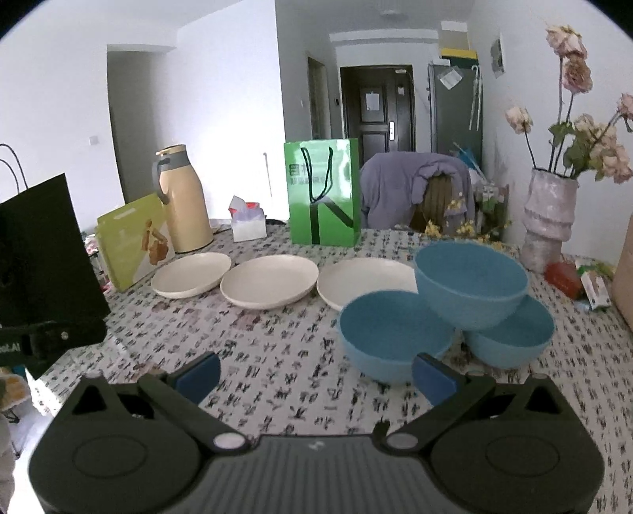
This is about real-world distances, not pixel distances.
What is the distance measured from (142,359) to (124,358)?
41 millimetres

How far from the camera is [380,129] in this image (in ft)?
14.657

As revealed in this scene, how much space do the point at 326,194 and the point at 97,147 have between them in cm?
274.4

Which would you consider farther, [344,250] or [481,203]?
[481,203]

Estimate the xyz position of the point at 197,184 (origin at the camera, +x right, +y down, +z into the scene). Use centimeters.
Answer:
(-35.7, -29.8, 78.8)

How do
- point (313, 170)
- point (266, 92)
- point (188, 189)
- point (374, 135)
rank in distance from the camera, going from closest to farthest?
point (313, 170) → point (188, 189) → point (266, 92) → point (374, 135)

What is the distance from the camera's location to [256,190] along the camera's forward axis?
3202mm

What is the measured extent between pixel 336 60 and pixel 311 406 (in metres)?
5.376

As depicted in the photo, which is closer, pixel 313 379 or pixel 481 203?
pixel 313 379

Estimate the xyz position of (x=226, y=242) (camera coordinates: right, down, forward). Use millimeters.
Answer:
(-280, -132, 868)

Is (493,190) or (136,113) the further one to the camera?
(136,113)

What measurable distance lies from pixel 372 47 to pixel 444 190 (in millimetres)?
4311

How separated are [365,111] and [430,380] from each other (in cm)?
529.5

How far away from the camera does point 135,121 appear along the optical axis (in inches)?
122.55

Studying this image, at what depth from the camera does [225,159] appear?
121.76 inches

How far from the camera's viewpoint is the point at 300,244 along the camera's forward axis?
803 millimetres

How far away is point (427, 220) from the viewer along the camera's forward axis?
4.167 ft

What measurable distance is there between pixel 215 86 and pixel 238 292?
10.511ft

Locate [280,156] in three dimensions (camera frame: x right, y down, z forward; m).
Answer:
(-0.391, -1.373, 2.914)

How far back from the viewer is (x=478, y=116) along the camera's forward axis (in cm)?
239.7

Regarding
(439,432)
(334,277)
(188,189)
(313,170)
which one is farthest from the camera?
(188,189)

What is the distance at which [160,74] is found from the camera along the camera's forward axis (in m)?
2.669

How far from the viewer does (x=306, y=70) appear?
9.797 feet
